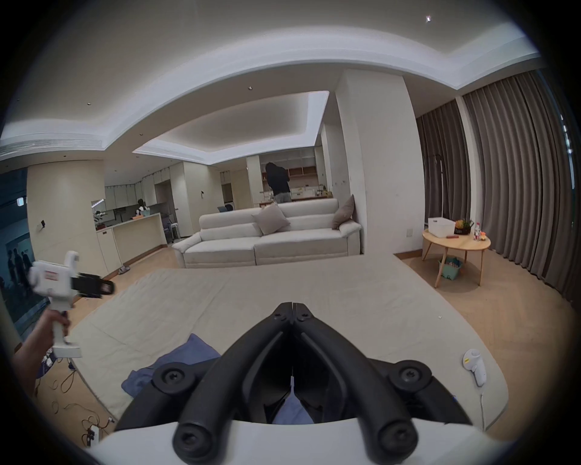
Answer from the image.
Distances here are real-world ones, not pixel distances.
The direct distance between pixel [438, 178] and pixel [227, 215] works out to 4.02 m.
Seen from the camera, pixel [438, 178] lies at a depth of 2.45 m.
The segment joining pixel [295, 145] and pixel [207, 120] has a length of 3.09 m.
Subtracting the depth of pixel [227, 215] from that of pixel [188, 169] gives 1.86 m.
In this image, the depth of pixel [207, 120] is roughly 2.75 m.
Pixel [145, 253] and pixel [145, 202] differ in depth, and the closer of them is pixel [145, 253].
The Euclidean distance from pixel [188, 169] to pixel [145, 253] measures 2.83 m.
